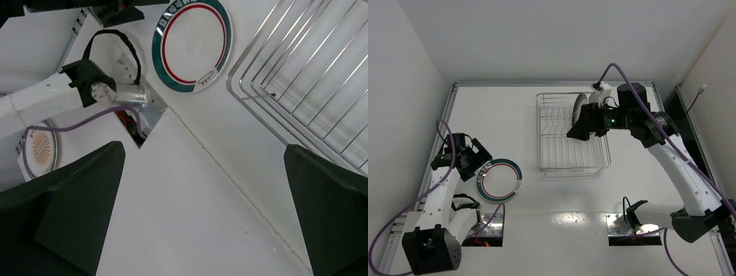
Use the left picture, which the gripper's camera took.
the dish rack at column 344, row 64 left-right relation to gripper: Right.
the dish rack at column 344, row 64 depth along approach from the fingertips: 23.7 centimetres.
